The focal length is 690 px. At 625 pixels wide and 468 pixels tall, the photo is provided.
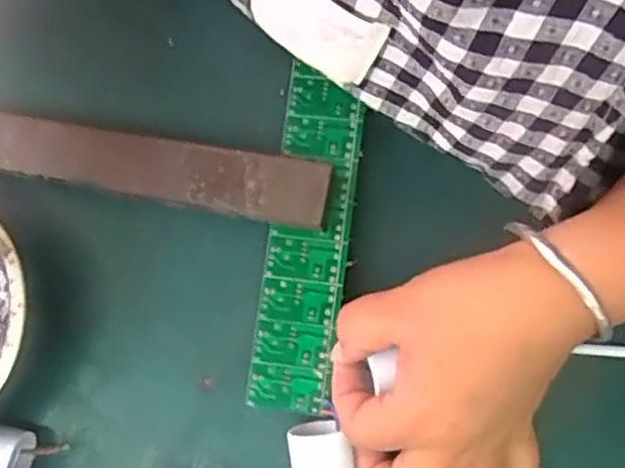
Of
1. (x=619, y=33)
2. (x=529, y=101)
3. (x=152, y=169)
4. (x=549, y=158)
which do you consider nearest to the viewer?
(x=619, y=33)

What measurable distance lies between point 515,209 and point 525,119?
0.092 m

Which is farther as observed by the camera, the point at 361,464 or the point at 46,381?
the point at 46,381

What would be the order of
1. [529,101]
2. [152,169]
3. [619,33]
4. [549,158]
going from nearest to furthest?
1. [619,33]
2. [529,101]
3. [549,158]
4. [152,169]

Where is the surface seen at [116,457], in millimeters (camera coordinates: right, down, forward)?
(-96, 110, 339)

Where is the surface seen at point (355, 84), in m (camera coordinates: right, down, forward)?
(0.019, -0.065, 0.301)

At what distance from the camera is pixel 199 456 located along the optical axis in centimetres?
33.2

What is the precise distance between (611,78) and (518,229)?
0.080 m

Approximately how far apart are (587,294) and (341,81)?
0.135 m

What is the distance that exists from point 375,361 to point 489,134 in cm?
10.9

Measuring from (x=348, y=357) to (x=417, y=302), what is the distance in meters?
0.043

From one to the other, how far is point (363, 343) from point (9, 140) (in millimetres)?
205

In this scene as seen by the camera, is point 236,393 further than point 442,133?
Yes

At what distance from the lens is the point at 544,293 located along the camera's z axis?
27.2 cm

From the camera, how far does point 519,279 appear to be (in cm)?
27.5

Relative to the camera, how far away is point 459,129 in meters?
0.284

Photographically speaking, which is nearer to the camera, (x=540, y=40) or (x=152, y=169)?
(x=540, y=40)

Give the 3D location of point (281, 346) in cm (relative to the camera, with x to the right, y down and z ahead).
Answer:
(-1.5, 5.3, 32.8)

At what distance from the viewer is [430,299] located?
0.286m

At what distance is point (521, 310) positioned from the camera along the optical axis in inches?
10.72

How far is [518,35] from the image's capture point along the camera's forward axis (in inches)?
9.01

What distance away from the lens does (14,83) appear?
0.374m

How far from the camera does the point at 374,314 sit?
29.9 cm
